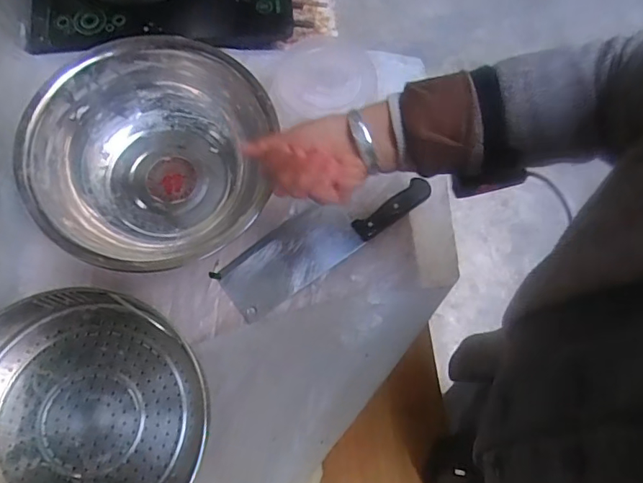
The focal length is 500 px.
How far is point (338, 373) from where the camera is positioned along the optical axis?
0.500 m

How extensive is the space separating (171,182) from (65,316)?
21.5 cm

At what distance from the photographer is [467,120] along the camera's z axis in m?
0.424

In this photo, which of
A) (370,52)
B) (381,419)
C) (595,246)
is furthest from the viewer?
(370,52)

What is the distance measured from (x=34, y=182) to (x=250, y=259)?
25.1cm

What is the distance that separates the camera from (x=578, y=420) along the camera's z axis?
0.819 feet

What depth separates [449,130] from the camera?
42.8 cm

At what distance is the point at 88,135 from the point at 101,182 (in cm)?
6.5

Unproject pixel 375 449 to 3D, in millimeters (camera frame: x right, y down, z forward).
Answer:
(61, 234, 567)

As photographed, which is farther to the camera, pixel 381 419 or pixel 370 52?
pixel 370 52

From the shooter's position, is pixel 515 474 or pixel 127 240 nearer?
pixel 515 474

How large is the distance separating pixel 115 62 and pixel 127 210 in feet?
0.586

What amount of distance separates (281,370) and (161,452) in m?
0.135

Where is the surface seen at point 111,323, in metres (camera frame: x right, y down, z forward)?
(-0.214, 0.083, 0.514)

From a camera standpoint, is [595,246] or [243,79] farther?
[243,79]

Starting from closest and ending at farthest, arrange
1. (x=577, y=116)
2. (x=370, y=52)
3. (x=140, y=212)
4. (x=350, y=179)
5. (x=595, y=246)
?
1. (x=595, y=246)
2. (x=577, y=116)
3. (x=350, y=179)
4. (x=140, y=212)
5. (x=370, y=52)

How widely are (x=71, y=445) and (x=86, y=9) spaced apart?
573 mm

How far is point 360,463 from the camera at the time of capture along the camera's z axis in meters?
0.560

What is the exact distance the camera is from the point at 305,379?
0.498 metres

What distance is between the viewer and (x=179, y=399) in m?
0.496

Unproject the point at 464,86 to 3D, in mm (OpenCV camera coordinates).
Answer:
(122, -132, 431)

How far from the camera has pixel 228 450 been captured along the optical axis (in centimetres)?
49.4

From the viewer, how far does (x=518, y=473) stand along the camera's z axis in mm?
282
